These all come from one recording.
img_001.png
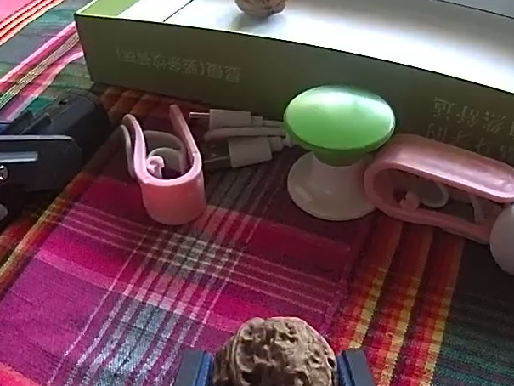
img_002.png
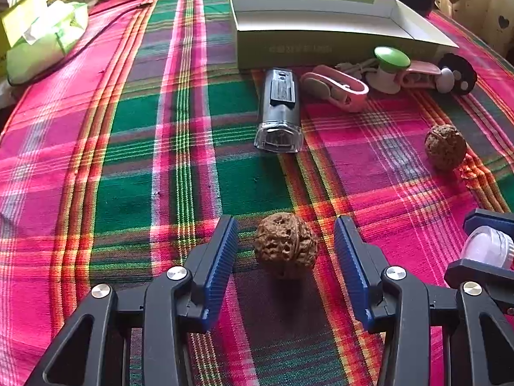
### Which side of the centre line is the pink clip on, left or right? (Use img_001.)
right

